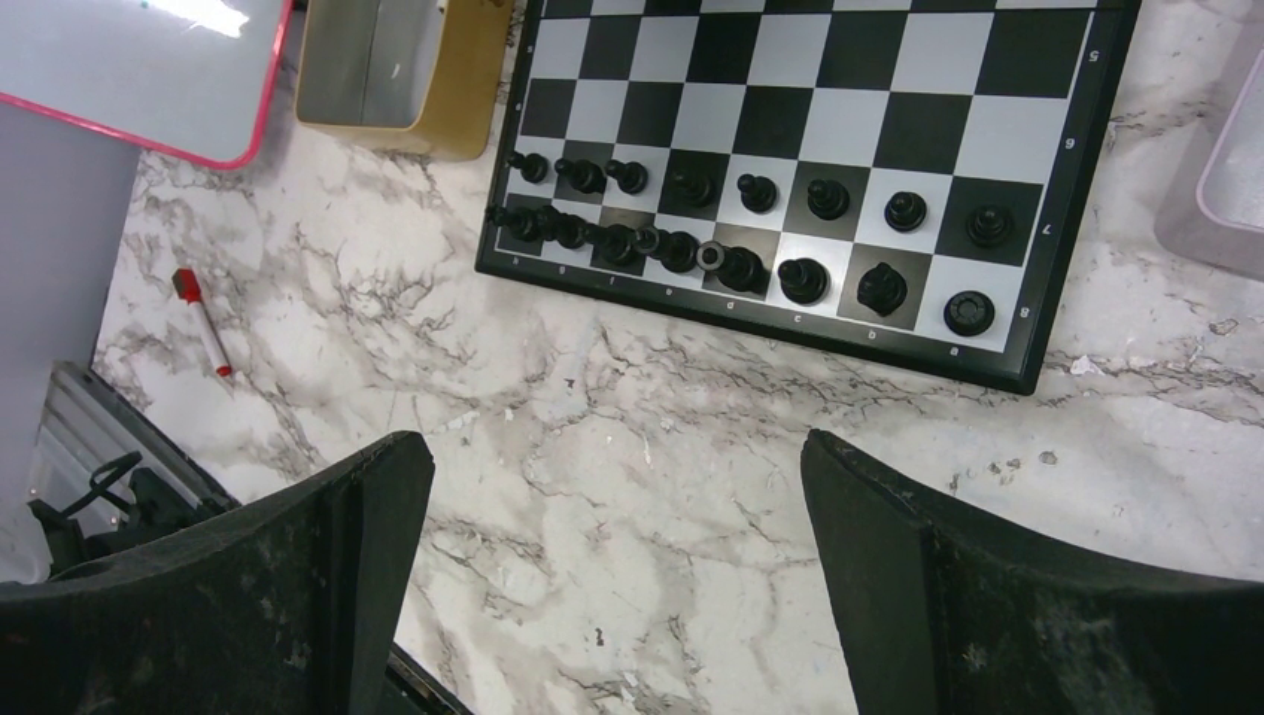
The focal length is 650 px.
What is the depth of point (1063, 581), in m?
0.062
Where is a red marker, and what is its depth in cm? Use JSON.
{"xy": [187, 282], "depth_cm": 52.8}
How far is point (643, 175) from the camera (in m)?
0.316
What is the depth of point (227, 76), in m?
0.448
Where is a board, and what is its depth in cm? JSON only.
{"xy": [936, 100], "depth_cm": 25.7}
